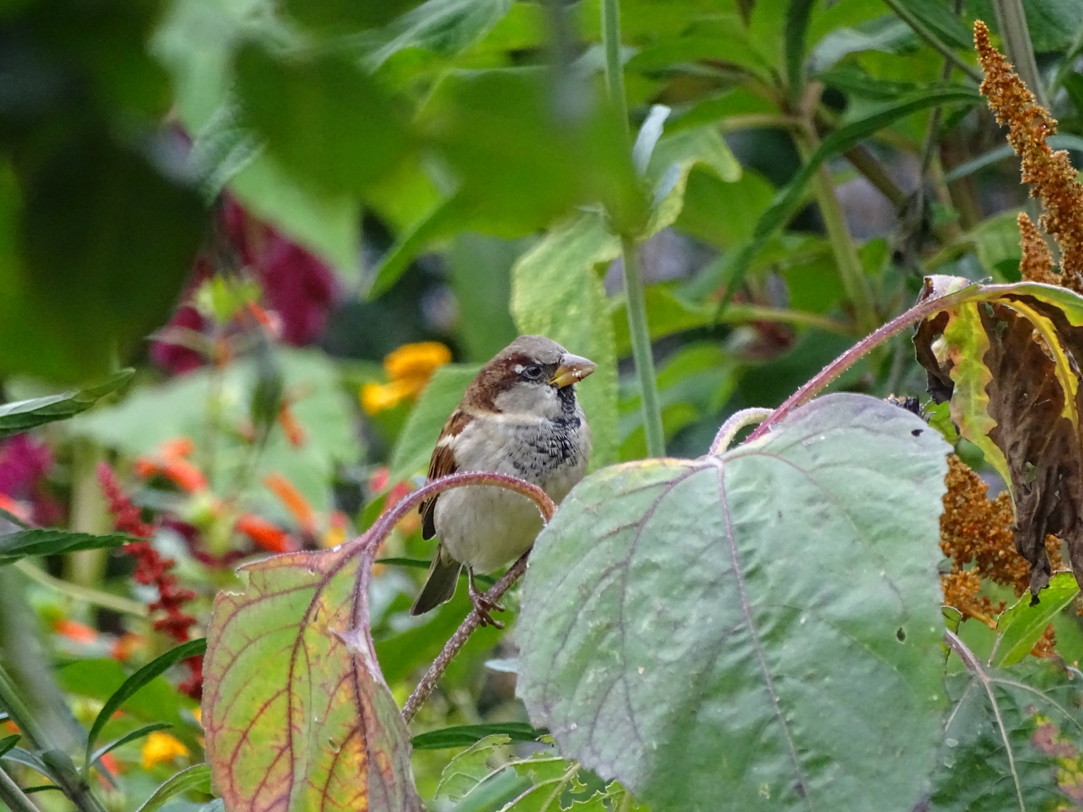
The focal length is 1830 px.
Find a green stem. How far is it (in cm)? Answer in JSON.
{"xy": [642, 350], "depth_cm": 88.2}
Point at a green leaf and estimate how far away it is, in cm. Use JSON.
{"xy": [828, 151], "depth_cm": 94.6}
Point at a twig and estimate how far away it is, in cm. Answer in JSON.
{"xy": [858, 352], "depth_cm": 72.0}
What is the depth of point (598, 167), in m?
0.50
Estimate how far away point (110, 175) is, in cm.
50.1
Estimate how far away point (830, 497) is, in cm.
65.8
